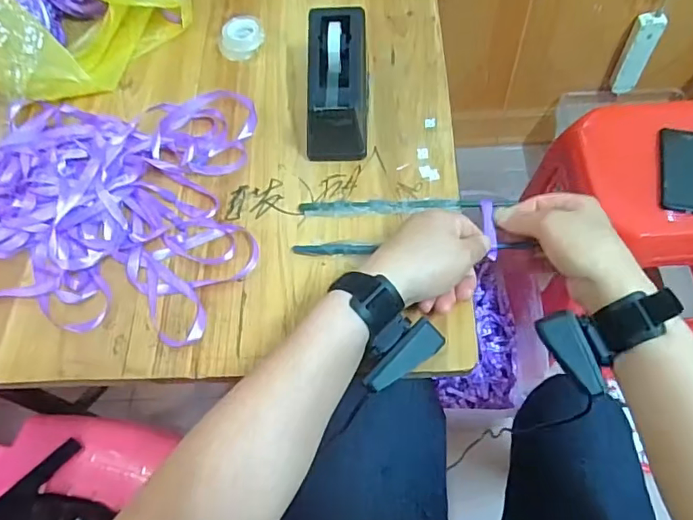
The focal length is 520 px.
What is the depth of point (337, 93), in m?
0.497
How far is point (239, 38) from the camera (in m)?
0.595
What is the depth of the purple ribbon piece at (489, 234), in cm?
47.6
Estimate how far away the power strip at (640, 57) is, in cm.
115.2
